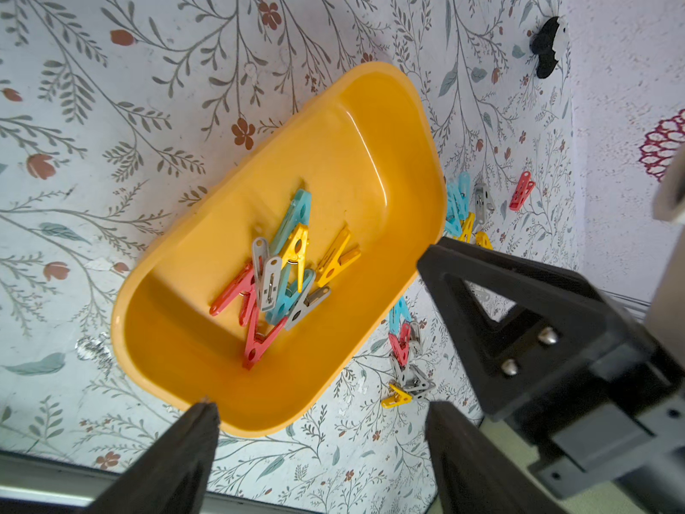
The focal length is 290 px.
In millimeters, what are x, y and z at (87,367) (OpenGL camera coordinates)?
(-169, -68, -182)

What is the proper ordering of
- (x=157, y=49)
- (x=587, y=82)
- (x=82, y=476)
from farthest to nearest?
(x=587, y=82) > (x=82, y=476) > (x=157, y=49)

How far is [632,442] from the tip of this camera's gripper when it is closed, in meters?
0.106

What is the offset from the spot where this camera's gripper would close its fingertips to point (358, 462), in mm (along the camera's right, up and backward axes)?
(26, -227, -320)

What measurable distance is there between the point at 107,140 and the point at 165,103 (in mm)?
39

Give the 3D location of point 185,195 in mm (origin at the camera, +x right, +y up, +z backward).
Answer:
(-107, 39, -189)

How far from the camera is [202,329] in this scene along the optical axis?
215 millimetres

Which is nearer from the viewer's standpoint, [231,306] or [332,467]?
[231,306]

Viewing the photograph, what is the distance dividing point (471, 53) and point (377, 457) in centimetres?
52.0

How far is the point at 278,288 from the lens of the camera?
0.231m

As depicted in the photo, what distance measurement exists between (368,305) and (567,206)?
576 millimetres

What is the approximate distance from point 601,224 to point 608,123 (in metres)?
0.250

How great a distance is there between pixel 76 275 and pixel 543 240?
699 mm

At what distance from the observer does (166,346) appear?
7.23 inches

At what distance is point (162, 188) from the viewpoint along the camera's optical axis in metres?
0.180

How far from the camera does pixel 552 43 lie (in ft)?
1.235

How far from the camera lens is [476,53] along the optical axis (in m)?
0.327

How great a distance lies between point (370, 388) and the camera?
382mm

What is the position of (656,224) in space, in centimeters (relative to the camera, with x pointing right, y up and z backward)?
(62.1, 6.1, -60.2)

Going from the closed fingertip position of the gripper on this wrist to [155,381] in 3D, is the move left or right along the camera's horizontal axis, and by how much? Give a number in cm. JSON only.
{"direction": "left", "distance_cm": 9.6}

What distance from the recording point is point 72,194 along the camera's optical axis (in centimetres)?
15.5

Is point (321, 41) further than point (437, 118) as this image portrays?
No

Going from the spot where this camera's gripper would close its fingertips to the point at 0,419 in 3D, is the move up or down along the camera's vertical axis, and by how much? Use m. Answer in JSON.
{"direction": "down", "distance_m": 0.042}

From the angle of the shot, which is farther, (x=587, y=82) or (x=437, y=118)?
(x=587, y=82)

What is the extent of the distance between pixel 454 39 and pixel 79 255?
36.9 cm

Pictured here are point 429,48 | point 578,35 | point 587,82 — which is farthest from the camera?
point 587,82

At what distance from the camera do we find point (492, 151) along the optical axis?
1.308 ft
